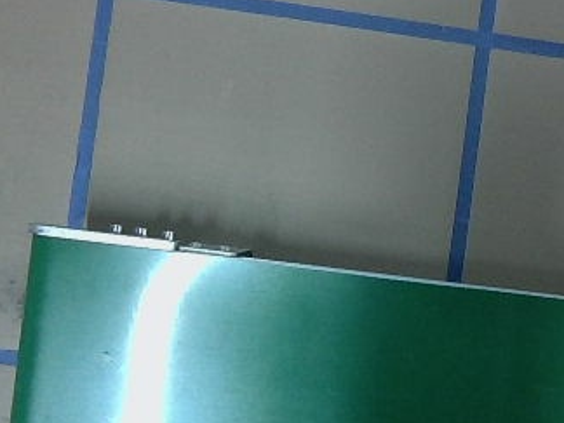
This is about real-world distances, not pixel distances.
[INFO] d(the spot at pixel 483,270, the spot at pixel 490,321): 7.8 centimetres
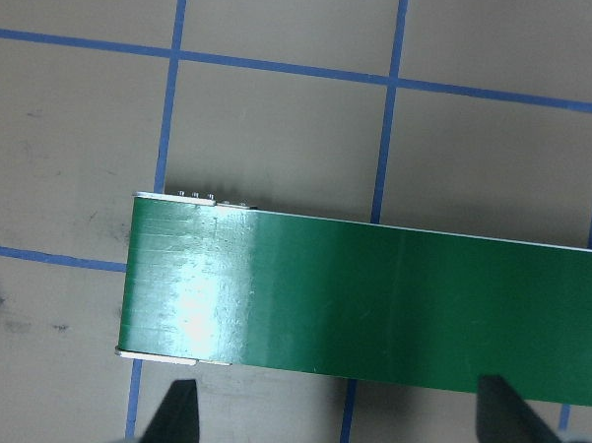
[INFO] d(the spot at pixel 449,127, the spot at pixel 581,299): 21.8 centimetres
